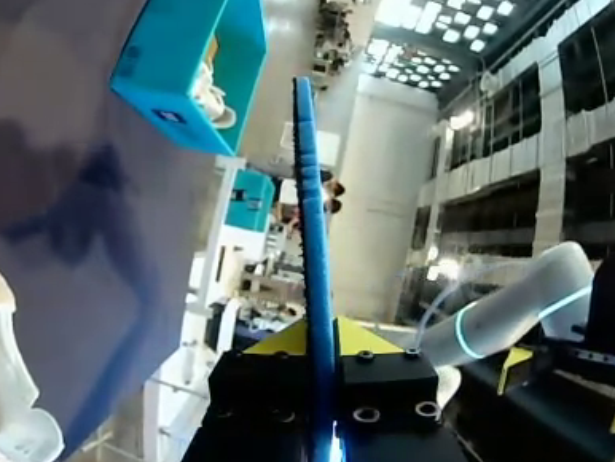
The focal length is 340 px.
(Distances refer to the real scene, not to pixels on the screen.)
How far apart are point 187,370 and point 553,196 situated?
6.37m

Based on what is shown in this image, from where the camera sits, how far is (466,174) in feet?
24.04

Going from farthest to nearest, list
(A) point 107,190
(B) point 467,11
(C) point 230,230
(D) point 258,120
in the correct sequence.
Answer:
(B) point 467,11 > (D) point 258,120 > (C) point 230,230 > (A) point 107,190

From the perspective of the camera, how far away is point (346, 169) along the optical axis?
25.738ft

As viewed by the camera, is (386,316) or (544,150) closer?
(544,150)

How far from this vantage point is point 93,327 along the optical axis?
0.50m

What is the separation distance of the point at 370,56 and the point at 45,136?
8.75 metres

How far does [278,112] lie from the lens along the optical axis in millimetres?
6120

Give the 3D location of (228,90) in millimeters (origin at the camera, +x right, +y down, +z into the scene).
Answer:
(-198, -341, 760)

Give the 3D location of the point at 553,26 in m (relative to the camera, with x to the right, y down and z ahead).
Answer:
(5.256, -4.201, 4.732)

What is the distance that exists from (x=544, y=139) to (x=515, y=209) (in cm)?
160.2

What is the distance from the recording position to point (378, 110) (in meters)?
7.89

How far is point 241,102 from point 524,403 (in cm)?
582.2

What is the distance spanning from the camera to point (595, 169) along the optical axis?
4296mm

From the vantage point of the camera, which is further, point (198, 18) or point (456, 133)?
point (456, 133)

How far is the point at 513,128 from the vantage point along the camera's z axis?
6.33 meters

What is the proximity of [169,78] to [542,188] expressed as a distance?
6.67 metres

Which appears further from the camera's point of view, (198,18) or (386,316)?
(386,316)

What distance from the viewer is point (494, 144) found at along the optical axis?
6.86 m

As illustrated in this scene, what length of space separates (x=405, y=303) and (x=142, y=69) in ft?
26.87

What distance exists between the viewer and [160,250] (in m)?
0.78

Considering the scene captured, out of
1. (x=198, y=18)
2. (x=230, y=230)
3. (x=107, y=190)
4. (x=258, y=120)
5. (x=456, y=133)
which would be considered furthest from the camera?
(x=456, y=133)

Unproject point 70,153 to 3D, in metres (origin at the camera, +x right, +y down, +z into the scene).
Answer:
(-0.321, -0.092, 0.364)
